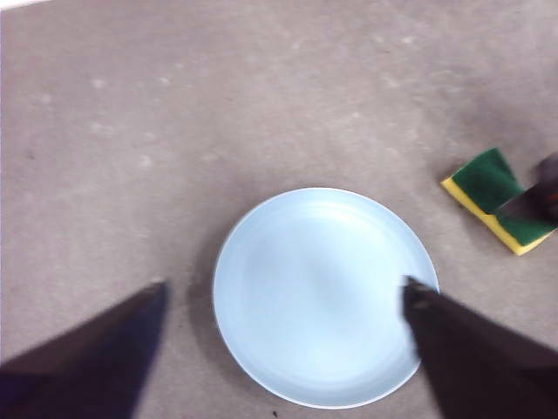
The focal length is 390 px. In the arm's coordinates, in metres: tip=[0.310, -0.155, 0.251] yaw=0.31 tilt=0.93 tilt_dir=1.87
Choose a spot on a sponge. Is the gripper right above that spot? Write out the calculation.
Sponge: pixel (485, 182)
Where the gripper would land: (281, 393)
Gap right in the picture ~ 0.209 m
Gap up in the picture ~ 0.198 m
Picture right, in the arm's axes = (cos(yaw), sin(yaw)) = (cos(0.31), sin(0.31)) = (0.952, 0.305)
Picture up, in the arm's axes = (-sin(yaw), cos(yaw)) = (-0.305, 0.952)
Move = gap right * picture right + gap up * picture up = 0.209 * (0.952, 0.305) + 0.198 * (-0.305, 0.952) = (0.139, 0.252) m
Target = tip + move = (0.310, -0.155) + (0.139, 0.252) = (0.449, 0.097) m
Length of the move = sqrt(0.139**2 + 0.252**2) = 0.288 m
Lined up (within 0.02 m)? 0.288 >= 0.02, so no
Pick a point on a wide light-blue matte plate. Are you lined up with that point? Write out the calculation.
Wide light-blue matte plate: pixel (312, 265)
Where the gripper would land: (281, 393)
Gap right in the picture ~ 0.029 m
Gap up in the picture ~ 0.115 m
Picture right, in the arm's axes = (cos(yaw), sin(yaw)) = (cos(0.31), sin(0.31)) = (0.952, 0.305)
Picture up, in the arm's axes = (-sin(yaw), cos(yaw)) = (-0.305, 0.952)
Move = gap right * picture right + gap up * picture up = 0.029 * (0.952, 0.305) + 0.115 * (-0.305, 0.952) = (-0.007, 0.118) m
Target = tip + move = (0.310, -0.155) + (-0.007, 0.118) = (0.303, -0.037) m
Length of the move = sqrt((-0.007)**2 + 0.118**2) = 0.118 m
Lined up (within 0.02 m)? 0.118 >= 0.02, so no
